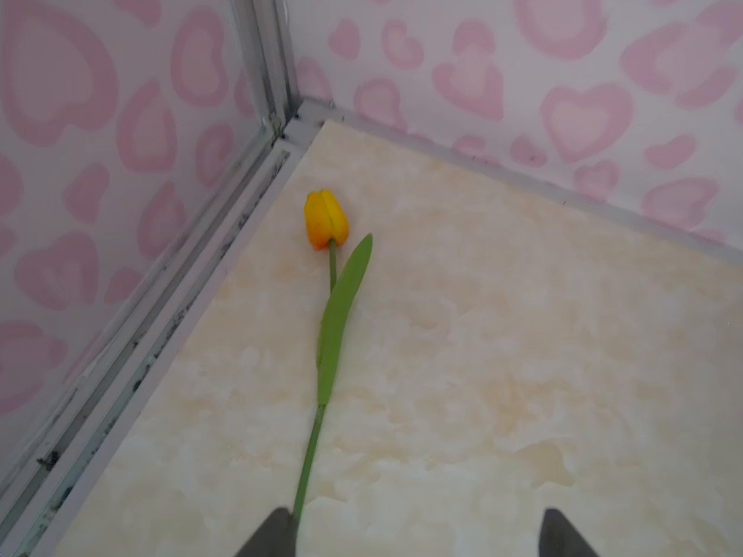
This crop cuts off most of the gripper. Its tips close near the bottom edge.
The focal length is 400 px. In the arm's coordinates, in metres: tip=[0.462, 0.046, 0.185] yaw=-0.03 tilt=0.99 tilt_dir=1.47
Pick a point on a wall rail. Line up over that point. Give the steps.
Wall rail: pixel (253, 149)
Where the gripper would land: (376, 542)
Offset right in the picture ≈ -0.135 m
Offset up in the picture ≈ 0.320 m
Picture right, in the arm's axes = (cos(yaw), sin(yaw)) = (cos(-0.03), sin(-0.03)) = (1.000, -0.030)
Picture up, in the arm's axes = (-sin(yaw), cos(yaw)) = (0.030, 1.000)
Move = offset right · picture right + offset up · picture up = -0.135 · (1.000, -0.030) + 0.320 · (0.030, 1.000) = (-0.125, 0.324) m
Goal = tip + move = (0.462, 0.046) + (-0.125, 0.324) = (0.337, 0.370) m
Distance to move = √((-0.125)² + 0.324²) = 0.347 m
Already lined up (within 0.02 m)? 0.347 ≥ 0.02, so no
